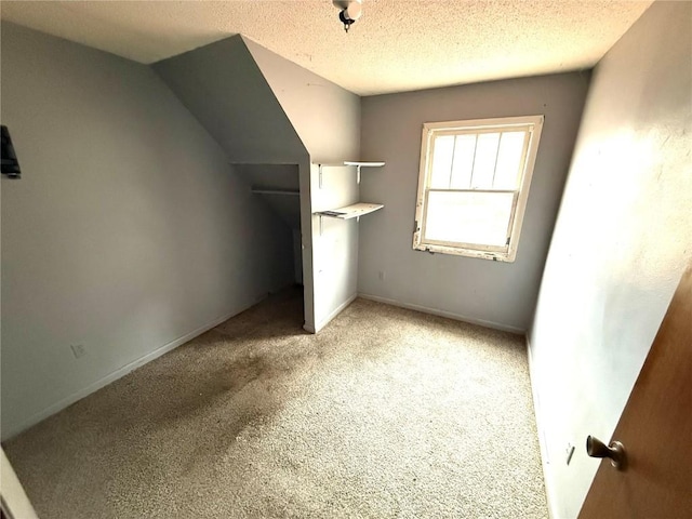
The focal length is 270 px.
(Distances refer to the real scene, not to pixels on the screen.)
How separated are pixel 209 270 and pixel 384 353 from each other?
1861mm

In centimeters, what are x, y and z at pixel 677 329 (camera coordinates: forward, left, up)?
(58, -71, -15)

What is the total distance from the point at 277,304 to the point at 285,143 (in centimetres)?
189

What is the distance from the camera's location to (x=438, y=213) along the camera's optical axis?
112 inches

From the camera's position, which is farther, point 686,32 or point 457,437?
point 457,437

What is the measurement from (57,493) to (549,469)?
248cm

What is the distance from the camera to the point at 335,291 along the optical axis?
2996mm

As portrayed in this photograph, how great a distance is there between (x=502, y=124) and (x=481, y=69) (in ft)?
1.72

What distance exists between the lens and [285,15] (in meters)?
1.33

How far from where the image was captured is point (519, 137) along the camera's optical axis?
2.37 meters

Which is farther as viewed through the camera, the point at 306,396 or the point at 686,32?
the point at 306,396

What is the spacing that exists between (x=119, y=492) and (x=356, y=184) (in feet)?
9.39

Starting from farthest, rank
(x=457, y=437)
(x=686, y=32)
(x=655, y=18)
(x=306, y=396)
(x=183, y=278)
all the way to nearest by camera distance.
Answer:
(x=183, y=278)
(x=306, y=396)
(x=457, y=437)
(x=655, y=18)
(x=686, y=32)

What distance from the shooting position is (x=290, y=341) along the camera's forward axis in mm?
2582

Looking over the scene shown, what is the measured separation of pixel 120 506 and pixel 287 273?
8.70ft

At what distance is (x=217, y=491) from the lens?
1.35 m

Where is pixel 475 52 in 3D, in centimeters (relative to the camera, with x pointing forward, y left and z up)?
(173, -83, 132)

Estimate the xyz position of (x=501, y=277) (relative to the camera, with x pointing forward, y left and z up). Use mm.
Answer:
(2682, -1542, -177)

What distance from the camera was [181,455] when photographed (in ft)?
4.99

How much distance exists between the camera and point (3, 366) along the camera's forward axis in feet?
5.11

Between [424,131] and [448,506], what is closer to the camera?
[448,506]

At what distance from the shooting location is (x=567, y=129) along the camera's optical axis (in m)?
2.15

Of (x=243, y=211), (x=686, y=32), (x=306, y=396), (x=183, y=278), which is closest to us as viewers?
(x=686, y=32)
